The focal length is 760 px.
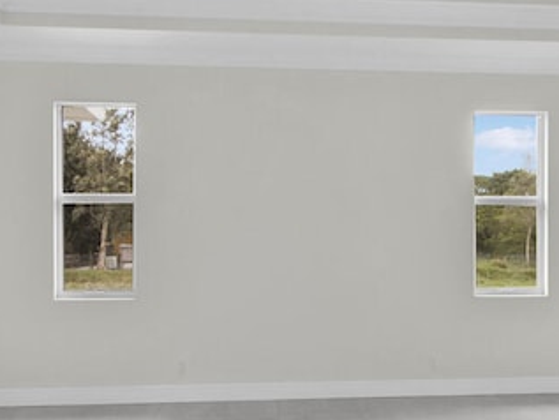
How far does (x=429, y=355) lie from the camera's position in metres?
6.24

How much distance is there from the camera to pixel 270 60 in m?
6.32

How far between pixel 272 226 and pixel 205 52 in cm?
148

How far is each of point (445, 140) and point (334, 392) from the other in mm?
2304

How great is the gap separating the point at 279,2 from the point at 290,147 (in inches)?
46.6

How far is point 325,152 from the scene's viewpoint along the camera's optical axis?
20.8 ft

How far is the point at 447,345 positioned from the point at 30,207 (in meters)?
3.56

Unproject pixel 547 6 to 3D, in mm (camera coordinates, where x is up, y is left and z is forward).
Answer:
(1502, -1989, 5671)

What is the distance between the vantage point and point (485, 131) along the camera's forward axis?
21.5 ft

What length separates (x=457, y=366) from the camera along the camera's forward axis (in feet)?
20.5

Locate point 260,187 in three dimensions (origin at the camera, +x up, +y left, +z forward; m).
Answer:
(0.17, 0.15, 6.28)

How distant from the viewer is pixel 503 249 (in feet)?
21.2

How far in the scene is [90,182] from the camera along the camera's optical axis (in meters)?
6.33

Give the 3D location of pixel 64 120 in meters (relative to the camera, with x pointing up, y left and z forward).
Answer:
(0.71, 1.73, 6.37)

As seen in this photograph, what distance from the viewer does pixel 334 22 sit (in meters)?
5.81

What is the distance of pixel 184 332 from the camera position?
6.14 metres

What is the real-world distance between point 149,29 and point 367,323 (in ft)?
9.30

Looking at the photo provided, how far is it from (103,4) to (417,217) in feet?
9.53
